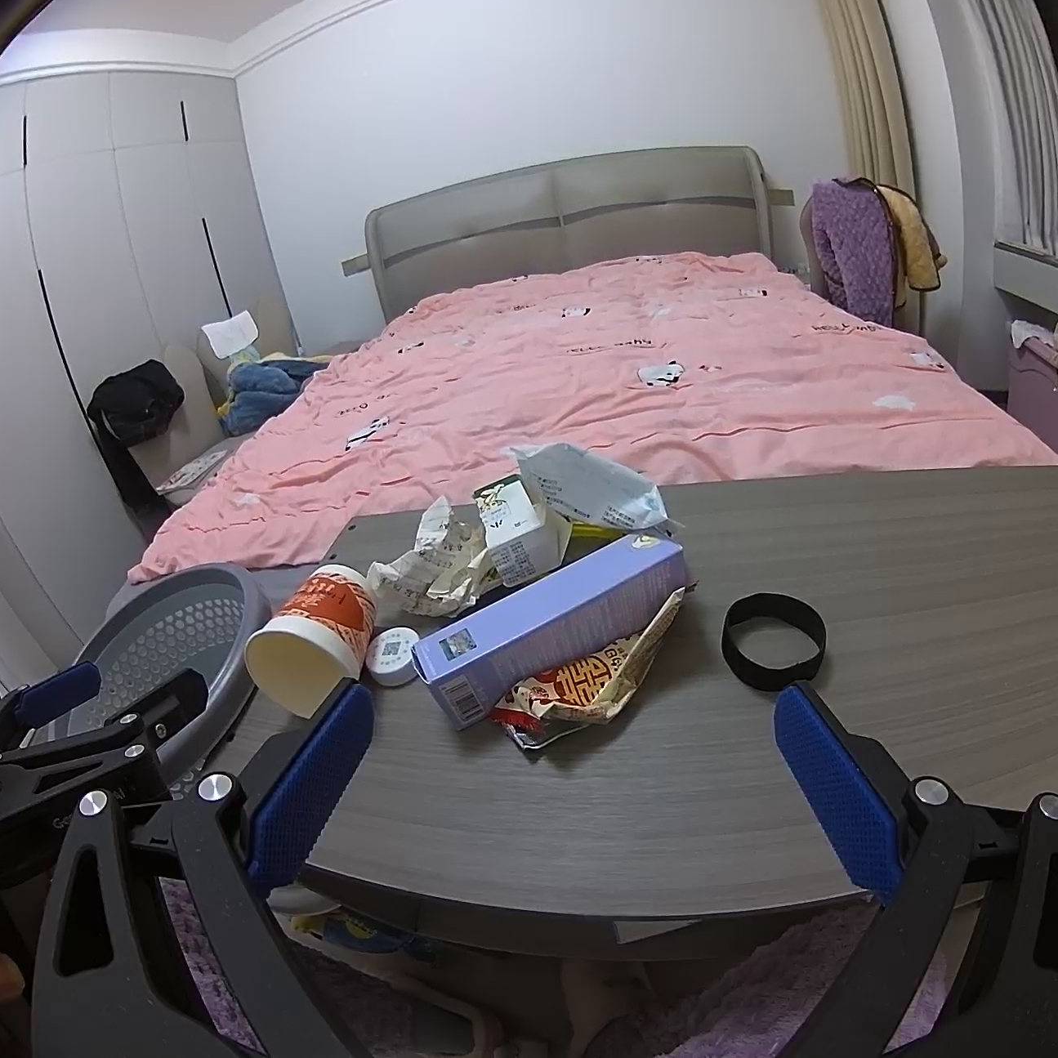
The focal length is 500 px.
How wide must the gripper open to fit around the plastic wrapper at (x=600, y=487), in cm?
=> 4.1cm
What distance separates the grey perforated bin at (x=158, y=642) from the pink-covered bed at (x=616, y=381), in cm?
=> 80.5cm
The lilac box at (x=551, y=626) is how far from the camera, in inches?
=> 9.6in
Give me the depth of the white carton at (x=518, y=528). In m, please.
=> 0.304m
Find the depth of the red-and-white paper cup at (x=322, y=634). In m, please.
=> 0.240m
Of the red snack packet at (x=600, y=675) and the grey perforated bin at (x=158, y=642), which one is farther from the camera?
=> The grey perforated bin
